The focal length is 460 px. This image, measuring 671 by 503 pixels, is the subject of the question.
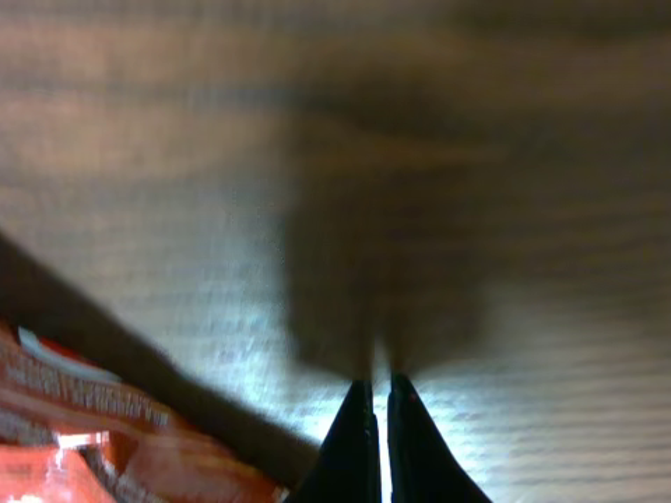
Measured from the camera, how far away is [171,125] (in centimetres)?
9.7

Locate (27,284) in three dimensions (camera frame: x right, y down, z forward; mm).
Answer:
(-71, 8, 109)

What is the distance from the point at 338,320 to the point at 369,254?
0.02 m

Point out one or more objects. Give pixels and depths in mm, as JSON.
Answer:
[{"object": "packet", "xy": [24, 405], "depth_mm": 113}]

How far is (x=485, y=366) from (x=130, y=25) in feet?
0.34

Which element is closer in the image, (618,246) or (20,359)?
(618,246)

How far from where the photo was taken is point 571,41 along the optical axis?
0.08 metres

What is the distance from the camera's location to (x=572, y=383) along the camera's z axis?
0.323ft

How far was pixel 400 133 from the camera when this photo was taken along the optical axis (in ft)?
0.30

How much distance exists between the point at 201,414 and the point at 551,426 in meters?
0.08

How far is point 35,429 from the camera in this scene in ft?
0.37

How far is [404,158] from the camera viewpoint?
9.2 centimetres

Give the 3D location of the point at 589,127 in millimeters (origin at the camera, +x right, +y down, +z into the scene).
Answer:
(50, -25, 86)

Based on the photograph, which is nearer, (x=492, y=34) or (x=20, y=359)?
(x=492, y=34)

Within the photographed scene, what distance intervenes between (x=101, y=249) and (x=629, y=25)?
11.8cm

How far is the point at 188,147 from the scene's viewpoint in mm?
97

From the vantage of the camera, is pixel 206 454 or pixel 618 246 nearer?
pixel 618 246

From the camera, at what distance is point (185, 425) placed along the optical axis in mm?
112
